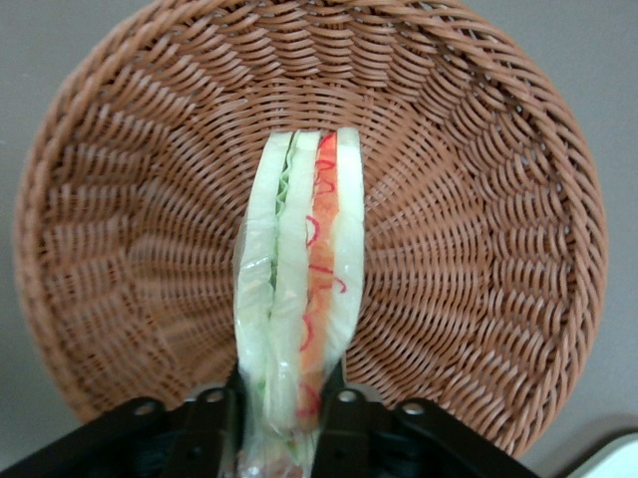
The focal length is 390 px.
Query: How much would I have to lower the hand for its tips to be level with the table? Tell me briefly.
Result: I'd estimate 3.5 inches.
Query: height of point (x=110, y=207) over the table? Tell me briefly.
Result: Its height is 0.9 inches.
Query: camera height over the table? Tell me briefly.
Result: The camera is at 9.4 inches.
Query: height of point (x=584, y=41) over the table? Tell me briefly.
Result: Its height is 0.0 inches.
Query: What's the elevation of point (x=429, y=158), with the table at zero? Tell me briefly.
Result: It's 0.6 inches up.
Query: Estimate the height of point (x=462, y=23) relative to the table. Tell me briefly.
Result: It's 2.3 inches up.
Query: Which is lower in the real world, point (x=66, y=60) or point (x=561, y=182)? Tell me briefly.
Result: It's point (x=66, y=60).
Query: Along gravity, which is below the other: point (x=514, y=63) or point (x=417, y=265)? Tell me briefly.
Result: Point (x=417, y=265) is lower.
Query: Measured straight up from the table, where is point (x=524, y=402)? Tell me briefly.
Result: Its height is 2.1 inches.
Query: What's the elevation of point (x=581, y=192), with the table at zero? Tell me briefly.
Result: Its height is 2.3 inches.
